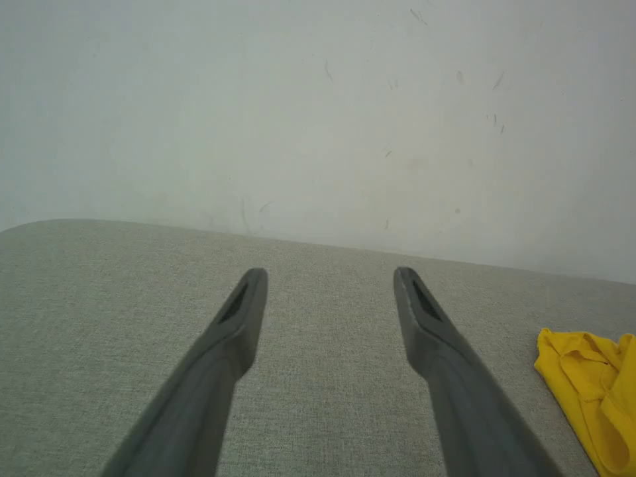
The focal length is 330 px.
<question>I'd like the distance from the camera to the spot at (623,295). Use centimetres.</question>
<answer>45.3 cm</answer>
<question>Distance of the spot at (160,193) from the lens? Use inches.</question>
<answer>23.3 in</answer>
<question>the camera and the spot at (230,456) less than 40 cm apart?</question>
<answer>yes</answer>
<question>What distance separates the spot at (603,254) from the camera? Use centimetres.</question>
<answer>63.1 cm</answer>
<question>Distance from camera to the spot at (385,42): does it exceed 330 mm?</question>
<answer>yes</answer>
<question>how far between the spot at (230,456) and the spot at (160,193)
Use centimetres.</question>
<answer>49.9 cm</answer>
